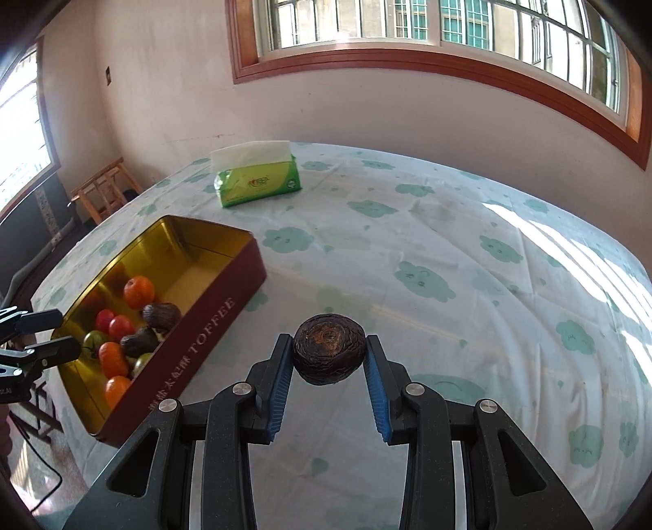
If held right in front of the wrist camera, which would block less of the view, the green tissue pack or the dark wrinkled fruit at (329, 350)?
the dark wrinkled fruit
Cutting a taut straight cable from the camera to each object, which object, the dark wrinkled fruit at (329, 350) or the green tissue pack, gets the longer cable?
the green tissue pack
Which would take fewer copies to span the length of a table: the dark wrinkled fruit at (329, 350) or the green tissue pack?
the green tissue pack
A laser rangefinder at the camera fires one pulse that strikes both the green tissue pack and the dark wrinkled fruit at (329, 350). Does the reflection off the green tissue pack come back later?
yes
